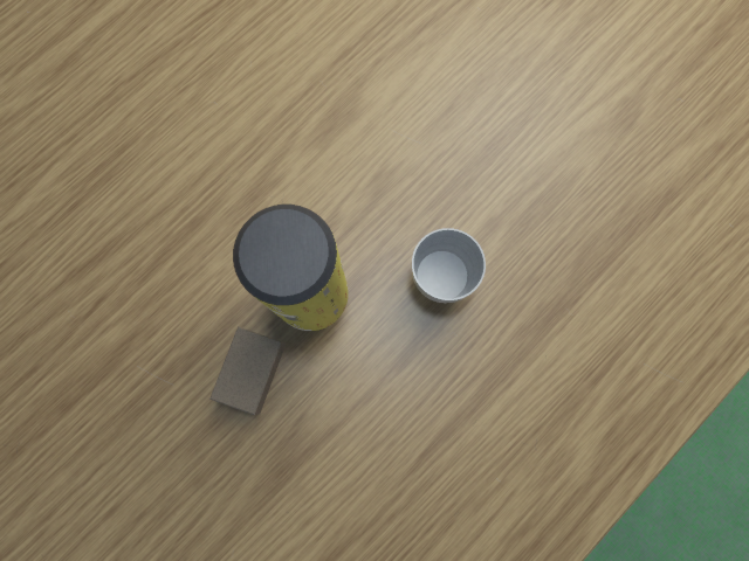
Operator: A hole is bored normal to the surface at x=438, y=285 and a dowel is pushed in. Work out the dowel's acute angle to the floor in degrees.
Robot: 90
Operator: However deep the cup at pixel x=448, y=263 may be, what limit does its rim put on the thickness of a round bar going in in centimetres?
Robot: 4.6
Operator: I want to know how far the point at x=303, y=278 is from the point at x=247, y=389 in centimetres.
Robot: 13.5
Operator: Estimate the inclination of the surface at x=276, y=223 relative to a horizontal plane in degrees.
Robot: 0
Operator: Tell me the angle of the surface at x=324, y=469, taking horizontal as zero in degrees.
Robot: 0
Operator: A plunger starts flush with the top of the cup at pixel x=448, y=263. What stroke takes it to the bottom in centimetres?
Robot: 3.9
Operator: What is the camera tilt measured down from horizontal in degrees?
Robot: 79
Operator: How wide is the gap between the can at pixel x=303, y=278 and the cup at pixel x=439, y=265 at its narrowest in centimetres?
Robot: 4.4
